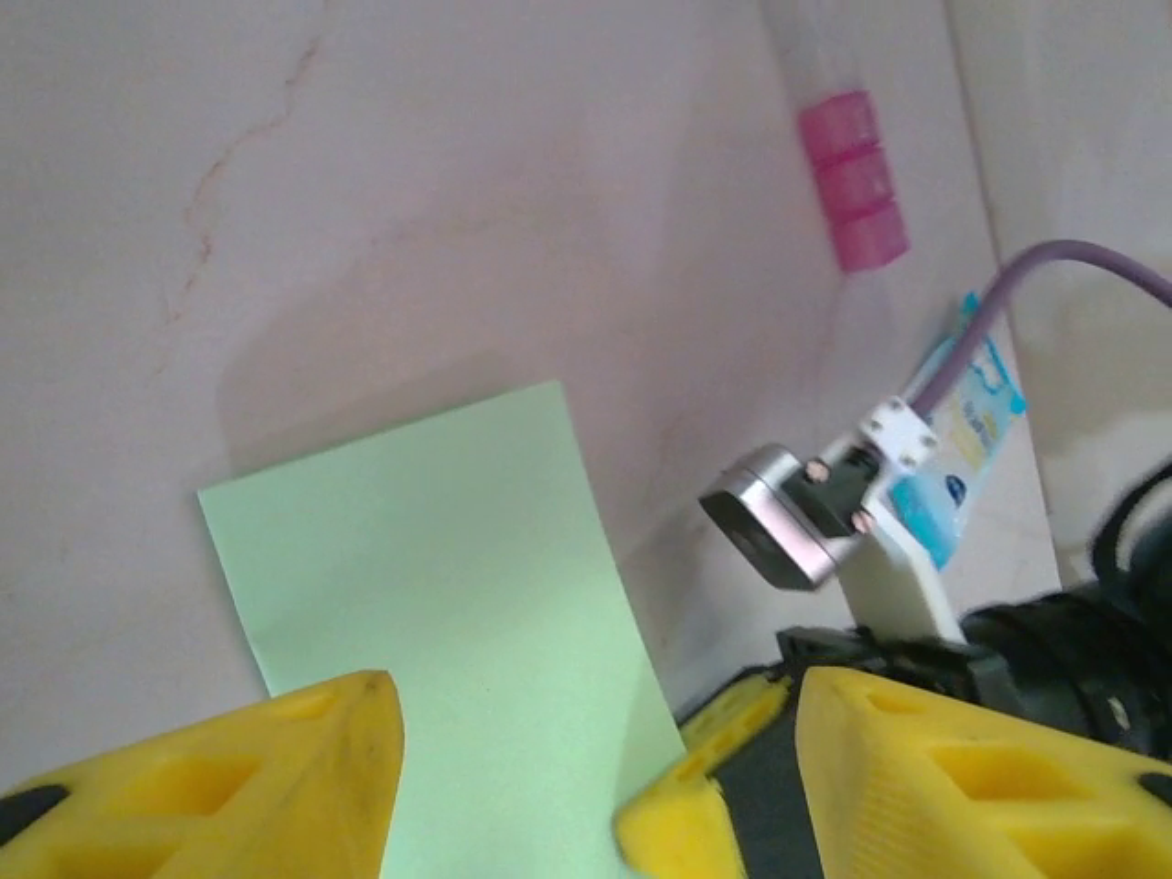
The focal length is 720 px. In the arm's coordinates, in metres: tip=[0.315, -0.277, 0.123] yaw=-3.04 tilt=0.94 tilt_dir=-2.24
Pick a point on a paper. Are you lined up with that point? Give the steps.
Paper: pixel (433, 550)
Going straight down, the gripper lands at: (288, 645)
Error right in the picture ≈ 0.039 m
Error up in the picture ≈ 0.023 m
Picture right, in the arm's axes = (cos(yaw), sin(yaw)) = (cos(-3.04), sin(-3.04)) = (-0.995, -0.101)
Picture up, in the arm's axes = (-sin(yaw), cos(yaw)) = (0.101, -0.995)
Move = error right × picture right + error up × picture up = 0.039 × (-0.995, -0.101) + 0.023 × (0.101, -0.995) = (-0.036, -0.027) m
New position = tip + move = (0.315, -0.277) + (-0.036, -0.027) = (0.279, -0.304) m
Distance to move = √((-0.036)² + (-0.027)²) = 0.045 m
Lined up (within 0.02 m)? 0.045 ≥ 0.02, so no
